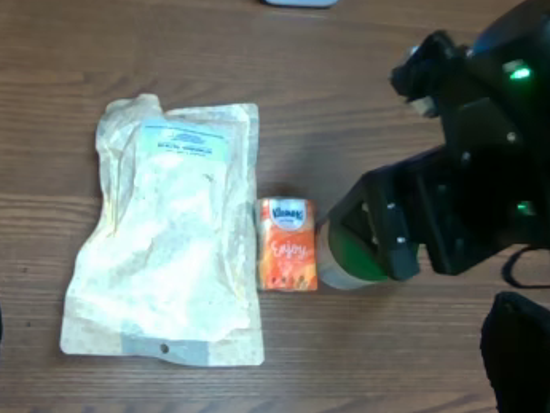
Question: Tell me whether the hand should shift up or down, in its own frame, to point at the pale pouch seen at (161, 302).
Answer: down

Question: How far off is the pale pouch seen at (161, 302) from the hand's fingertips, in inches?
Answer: 12.9 inches

